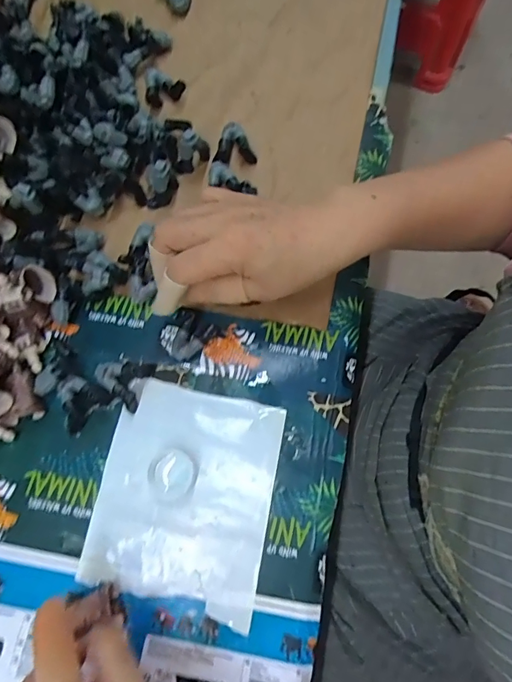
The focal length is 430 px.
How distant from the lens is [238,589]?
0.294 metres

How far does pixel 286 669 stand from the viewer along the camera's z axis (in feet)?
0.929

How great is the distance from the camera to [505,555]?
203 millimetres

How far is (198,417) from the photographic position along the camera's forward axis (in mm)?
322

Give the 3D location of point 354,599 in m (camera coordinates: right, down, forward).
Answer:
(0.089, 0.234, 0.392)

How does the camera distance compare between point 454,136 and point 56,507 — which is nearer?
point 56,507

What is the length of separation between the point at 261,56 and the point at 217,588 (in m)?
0.457

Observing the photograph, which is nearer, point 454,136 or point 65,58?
point 65,58

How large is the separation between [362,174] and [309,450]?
24.0cm

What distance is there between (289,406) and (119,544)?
0.500ft

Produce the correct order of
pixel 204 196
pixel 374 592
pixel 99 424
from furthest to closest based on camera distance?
pixel 374 592, pixel 99 424, pixel 204 196

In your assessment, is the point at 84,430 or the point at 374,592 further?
the point at 374,592

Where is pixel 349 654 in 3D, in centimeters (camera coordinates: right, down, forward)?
(8.4, 28.2, 39.2)

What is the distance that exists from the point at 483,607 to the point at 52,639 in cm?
22.4

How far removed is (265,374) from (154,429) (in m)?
0.092

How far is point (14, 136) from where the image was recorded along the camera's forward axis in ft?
1.125

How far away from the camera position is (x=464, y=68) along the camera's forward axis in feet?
4.336

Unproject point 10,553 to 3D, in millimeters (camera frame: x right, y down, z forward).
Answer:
(-168, 145, 302)

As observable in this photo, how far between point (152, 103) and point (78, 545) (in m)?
0.371

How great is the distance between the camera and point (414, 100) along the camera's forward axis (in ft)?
4.083

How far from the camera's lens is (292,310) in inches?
13.41

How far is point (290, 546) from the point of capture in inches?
11.88

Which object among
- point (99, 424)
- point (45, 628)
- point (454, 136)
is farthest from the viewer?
point (454, 136)
